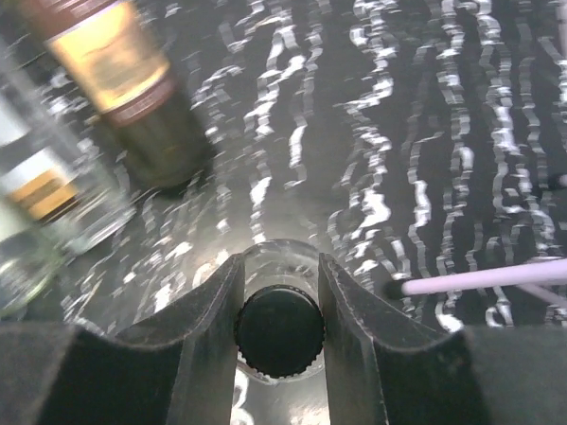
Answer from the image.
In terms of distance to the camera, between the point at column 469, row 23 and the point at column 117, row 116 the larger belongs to the point at column 469, row 23.
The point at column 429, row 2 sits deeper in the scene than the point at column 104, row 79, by 20.6 centimeters.
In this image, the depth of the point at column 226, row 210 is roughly 38.4 centimeters.
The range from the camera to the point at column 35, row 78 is 40.0 centimeters.
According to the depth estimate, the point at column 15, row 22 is 41.4 centimeters from the camera.
